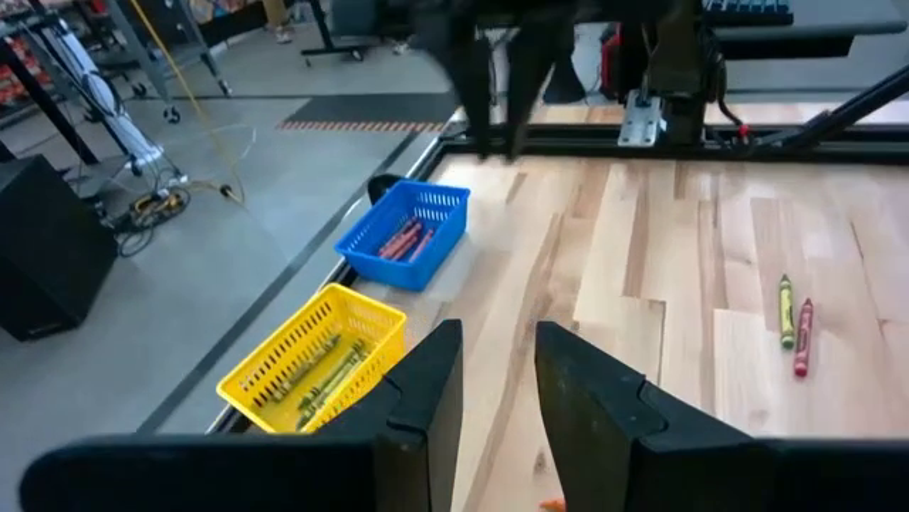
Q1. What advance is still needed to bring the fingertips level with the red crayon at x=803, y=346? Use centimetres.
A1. 25.4 centimetres

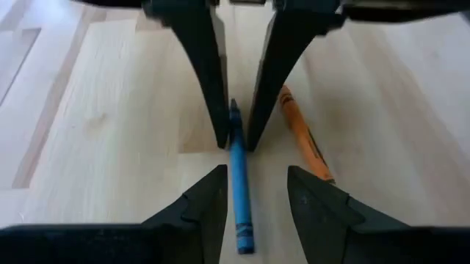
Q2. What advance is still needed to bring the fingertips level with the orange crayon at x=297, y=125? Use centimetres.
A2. 4.0 centimetres

